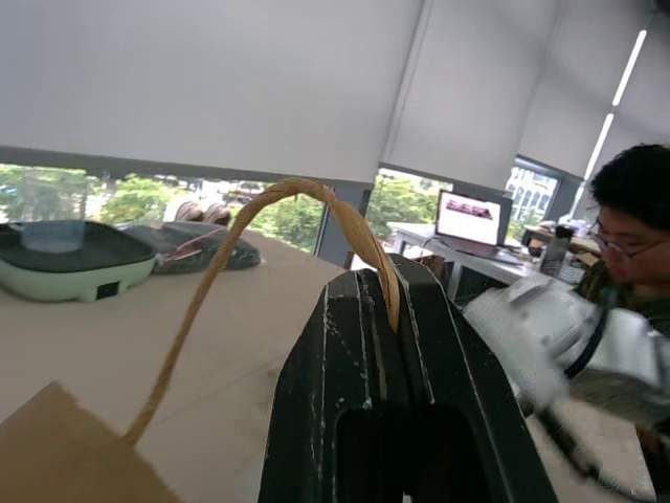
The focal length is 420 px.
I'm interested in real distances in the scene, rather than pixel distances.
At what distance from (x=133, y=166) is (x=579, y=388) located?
2.732ft

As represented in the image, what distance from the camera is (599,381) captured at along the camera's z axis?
251 mm

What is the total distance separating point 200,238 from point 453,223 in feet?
3.717

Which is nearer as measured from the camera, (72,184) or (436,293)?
(436,293)

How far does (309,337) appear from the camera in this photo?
0.067m

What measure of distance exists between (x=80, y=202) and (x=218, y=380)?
0.316 meters

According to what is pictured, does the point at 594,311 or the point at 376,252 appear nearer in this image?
the point at 376,252

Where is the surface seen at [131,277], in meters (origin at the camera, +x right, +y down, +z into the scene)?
(-0.255, 0.031, 0.518)

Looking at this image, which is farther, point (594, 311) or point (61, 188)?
point (61, 188)

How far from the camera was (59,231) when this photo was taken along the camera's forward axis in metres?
0.517

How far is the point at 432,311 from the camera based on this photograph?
6.9 cm

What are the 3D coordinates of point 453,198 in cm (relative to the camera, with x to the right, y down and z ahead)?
(45.3, -20.4, 155.7)

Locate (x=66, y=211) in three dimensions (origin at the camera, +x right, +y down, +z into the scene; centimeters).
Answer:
(-33.9, -5.2, 51.8)

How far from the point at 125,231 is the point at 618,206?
89.7 centimetres

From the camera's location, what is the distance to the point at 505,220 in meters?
1.635

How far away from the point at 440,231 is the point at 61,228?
1.269 metres

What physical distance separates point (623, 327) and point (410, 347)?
259 mm

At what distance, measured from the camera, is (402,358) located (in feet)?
0.214

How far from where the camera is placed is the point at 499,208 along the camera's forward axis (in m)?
1.624

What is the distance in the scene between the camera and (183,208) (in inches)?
42.40

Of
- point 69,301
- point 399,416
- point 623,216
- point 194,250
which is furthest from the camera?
point 623,216

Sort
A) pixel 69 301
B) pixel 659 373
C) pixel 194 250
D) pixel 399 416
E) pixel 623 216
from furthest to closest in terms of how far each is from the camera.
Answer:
pixel 623 216 → pixel 194 250 → pixel 69 301 → pixel 659 373 → pixel 399 416

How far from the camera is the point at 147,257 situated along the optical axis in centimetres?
53.7
